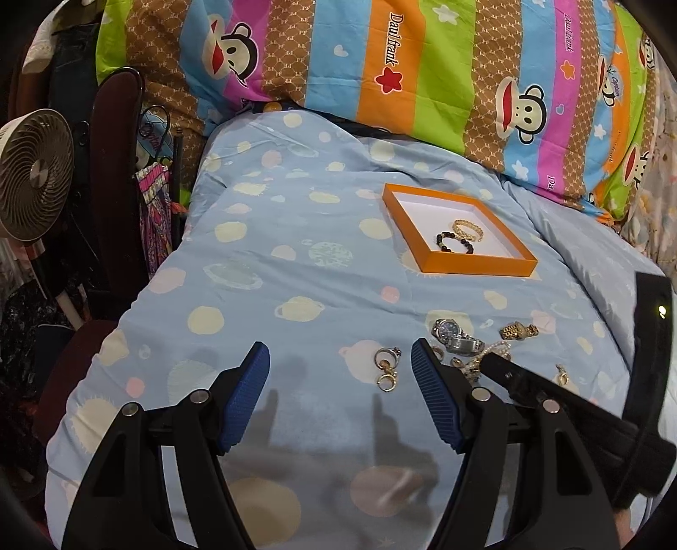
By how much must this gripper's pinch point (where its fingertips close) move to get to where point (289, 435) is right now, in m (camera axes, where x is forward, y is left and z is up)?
(0.019, 0.033, -0.074)

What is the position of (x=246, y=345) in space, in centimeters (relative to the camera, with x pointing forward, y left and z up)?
(20.0, 7.5, -5.8)

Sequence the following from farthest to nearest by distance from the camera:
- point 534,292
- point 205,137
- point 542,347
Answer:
1. point 205,137
2. point 534,292
3. point 542,347

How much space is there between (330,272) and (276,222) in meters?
0.123

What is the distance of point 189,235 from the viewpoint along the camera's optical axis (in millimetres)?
310

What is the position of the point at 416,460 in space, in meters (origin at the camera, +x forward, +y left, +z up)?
(0.141, -0.054, -0.129)

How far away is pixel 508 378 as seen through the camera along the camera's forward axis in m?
0.138

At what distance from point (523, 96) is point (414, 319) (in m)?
0.713

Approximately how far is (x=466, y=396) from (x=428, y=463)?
0.373ft

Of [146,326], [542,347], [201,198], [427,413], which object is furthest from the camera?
[201,198]

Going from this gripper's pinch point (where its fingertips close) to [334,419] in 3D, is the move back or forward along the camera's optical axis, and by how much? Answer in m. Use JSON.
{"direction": "forward", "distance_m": 0.033}

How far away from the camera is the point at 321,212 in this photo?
0.382 metres

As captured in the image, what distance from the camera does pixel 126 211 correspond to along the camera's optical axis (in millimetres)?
398

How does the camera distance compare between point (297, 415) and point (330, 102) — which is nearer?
point (297, 415)

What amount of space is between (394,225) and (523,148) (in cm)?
56.8

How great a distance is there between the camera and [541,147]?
21.18 inches

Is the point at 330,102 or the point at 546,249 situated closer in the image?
the point at 546,249

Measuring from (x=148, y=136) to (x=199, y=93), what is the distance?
0.157 m

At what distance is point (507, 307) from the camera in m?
0.267

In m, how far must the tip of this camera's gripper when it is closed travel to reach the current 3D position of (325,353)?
0.081

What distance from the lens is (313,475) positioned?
0.426ft

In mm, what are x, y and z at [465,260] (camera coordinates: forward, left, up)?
(291, -155, 17)

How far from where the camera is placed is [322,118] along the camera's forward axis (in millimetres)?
555

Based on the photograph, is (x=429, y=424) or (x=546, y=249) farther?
(x=546, y=249)

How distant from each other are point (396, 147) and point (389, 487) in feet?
2.054

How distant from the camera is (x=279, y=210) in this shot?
37.6 centimetres

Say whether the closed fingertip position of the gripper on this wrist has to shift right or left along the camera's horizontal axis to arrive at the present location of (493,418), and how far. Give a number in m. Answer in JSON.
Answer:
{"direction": "right", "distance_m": 0.047}
